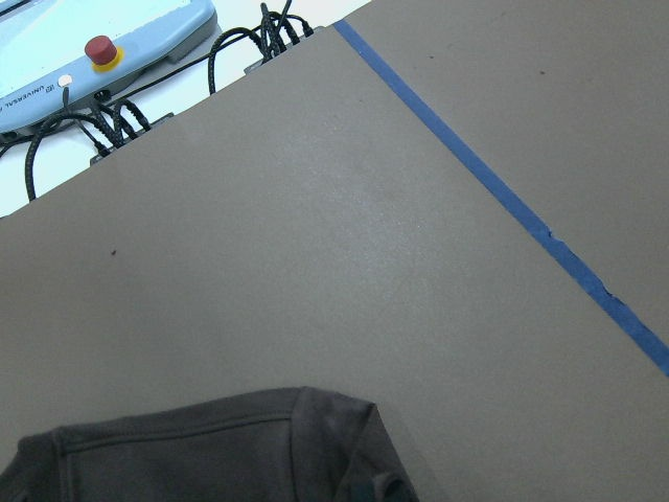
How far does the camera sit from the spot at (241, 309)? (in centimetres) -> 27.5 cm
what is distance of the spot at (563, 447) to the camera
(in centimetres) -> 21.5 cm
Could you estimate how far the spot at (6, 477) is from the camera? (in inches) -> 10.0 in
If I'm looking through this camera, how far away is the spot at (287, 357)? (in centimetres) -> 25.7 cm
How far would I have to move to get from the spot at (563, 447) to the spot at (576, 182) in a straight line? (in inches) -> 5.6 in
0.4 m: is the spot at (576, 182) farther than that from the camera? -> No
